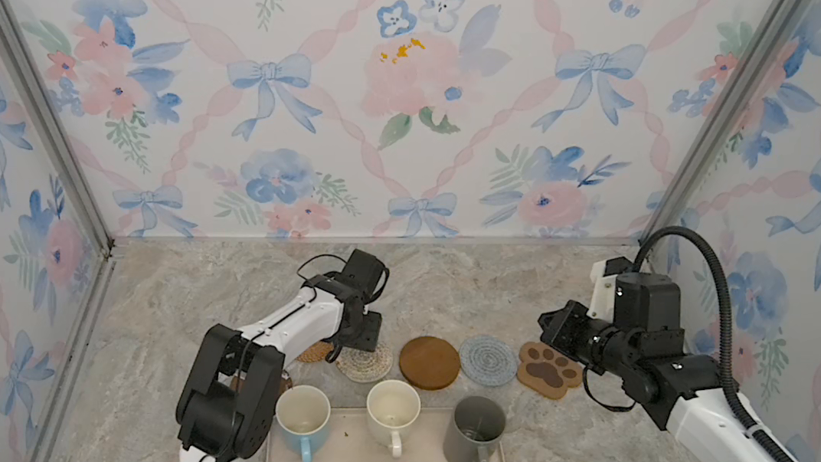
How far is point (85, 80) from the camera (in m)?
0.980
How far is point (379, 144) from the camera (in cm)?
108.3
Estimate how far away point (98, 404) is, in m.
0.988
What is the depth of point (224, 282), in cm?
116.5
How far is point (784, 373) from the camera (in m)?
0.897
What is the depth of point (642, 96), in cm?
100.5
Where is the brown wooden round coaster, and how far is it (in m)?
(429, 362), 1.042 m
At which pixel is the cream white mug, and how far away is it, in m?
(392, 404), 0.928 m
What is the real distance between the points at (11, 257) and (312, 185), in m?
0.554
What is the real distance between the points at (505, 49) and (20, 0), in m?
0.770
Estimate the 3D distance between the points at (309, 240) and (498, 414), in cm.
57.9
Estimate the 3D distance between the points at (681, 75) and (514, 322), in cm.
51.1
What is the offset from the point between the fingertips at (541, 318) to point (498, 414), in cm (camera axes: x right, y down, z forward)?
-5.9, 14.4, 1.5
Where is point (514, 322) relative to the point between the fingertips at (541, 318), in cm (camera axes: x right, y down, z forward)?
3.7, 1.7, 26.2
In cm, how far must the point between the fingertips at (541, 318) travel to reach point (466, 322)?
26.8
